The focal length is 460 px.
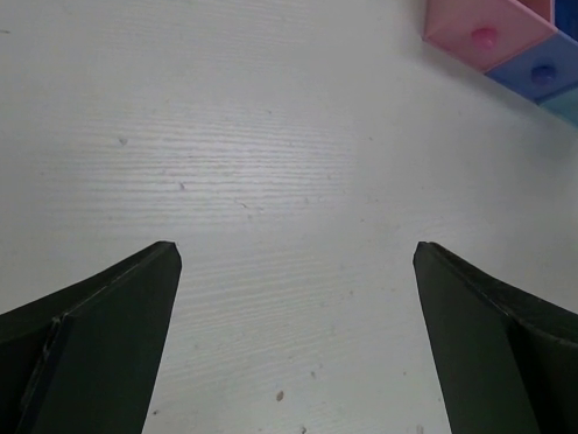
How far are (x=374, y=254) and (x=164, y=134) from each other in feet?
0.524

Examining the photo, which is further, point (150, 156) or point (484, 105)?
point (484, 105)

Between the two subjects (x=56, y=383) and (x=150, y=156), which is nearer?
(x=56, y=383)

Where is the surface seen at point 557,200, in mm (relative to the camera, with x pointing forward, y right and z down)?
(421, 257, -16)

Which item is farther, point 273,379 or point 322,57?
point 322,57

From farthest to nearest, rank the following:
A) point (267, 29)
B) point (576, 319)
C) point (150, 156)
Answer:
point (267, 29)
point (150, 156)
point (576, 319)

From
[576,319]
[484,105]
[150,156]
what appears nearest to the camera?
[576,319]

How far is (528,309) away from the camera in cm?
8.5

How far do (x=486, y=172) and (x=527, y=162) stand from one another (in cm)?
5.9

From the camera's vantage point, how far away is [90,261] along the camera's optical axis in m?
0.241

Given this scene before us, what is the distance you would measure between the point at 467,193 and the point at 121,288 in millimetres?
323

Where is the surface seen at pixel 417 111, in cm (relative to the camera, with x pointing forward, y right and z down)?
(36.2, 10.5, -8.6)

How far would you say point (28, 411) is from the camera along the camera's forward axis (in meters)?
0.075

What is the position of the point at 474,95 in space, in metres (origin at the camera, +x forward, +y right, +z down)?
(0.396, 0.167, -0.109)

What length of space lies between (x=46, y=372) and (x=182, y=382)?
18.3cm

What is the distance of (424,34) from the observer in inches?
14.94

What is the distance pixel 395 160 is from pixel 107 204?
0.204 m

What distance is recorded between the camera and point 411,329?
0.320 metres

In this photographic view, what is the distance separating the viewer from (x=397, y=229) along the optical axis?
0.331 metres

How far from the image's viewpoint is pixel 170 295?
0.475ft

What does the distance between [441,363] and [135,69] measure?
0.235 metres

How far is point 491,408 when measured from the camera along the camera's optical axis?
8.7 centimetres

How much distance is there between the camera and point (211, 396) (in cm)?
25.5
